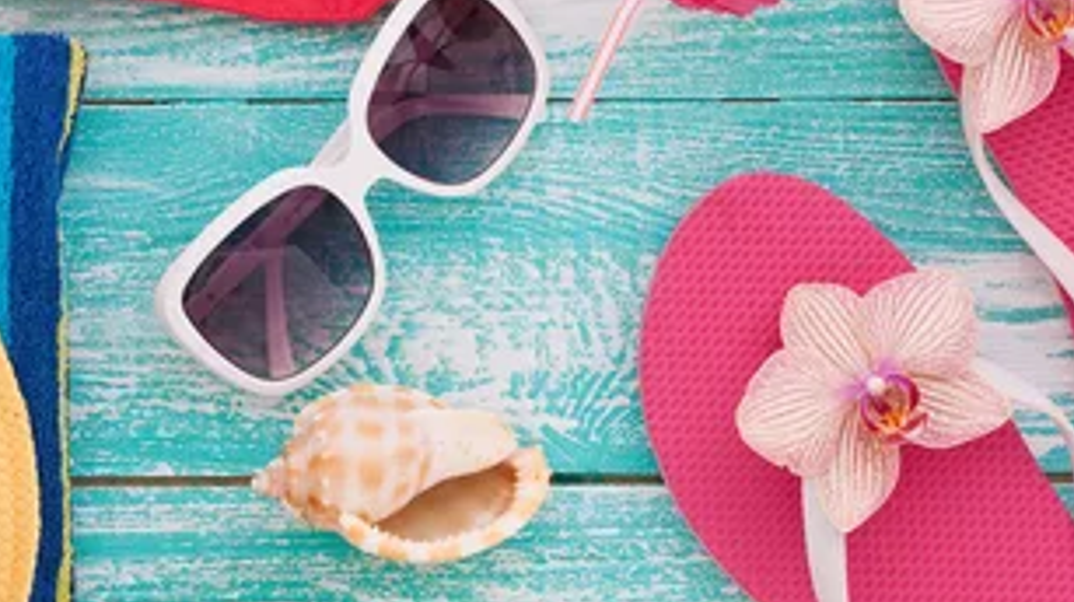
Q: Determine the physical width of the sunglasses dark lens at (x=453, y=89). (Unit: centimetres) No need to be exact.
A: 6 centimeters
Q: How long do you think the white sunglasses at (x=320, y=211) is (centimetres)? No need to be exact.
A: 14 centimeters
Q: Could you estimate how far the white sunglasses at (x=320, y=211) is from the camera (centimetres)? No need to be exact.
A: 88 centimeters
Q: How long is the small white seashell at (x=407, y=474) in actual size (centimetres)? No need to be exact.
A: 8 centimeters
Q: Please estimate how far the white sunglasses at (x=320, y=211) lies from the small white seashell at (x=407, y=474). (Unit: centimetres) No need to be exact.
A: 8 centimeters
